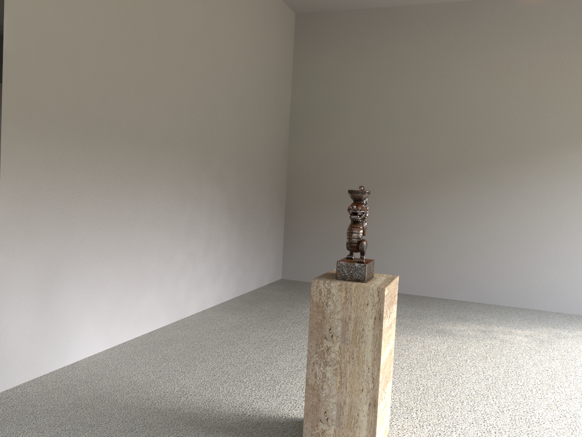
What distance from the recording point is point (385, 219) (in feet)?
17.6

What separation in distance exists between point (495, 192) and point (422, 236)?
2.73 ft

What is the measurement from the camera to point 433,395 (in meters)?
2.66

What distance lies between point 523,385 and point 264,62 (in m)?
3.61

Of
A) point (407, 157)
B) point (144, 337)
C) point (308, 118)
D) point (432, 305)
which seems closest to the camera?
point (144, 337)

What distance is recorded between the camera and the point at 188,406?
2.37 m

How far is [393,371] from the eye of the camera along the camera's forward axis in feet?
9.79

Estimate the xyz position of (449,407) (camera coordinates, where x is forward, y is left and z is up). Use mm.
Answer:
(2511, -792, -967)

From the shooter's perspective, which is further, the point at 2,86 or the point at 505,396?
the point at 505,396

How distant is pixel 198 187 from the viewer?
156 inches

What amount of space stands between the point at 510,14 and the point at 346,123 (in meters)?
1.89

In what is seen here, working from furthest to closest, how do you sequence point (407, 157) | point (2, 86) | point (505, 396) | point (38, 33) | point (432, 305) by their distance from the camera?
point (407, 157)
point (432, 305)
point (505, 396)
point (38, 33)
point (2, 86)

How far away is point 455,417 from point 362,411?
74cm

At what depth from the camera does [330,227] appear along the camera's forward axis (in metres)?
5.59

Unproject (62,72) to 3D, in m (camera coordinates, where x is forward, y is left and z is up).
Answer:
(2.63, 1.19, 0.73)

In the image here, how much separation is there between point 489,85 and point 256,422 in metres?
4.08

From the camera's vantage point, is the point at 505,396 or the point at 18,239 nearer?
the point at 18,239

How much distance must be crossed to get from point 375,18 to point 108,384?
444 centimetres

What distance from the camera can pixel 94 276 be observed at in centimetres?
296

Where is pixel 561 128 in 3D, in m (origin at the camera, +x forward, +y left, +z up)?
(4.76, -2.56, 0.80)

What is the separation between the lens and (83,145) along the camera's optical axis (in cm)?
281

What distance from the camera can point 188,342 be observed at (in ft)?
10.9
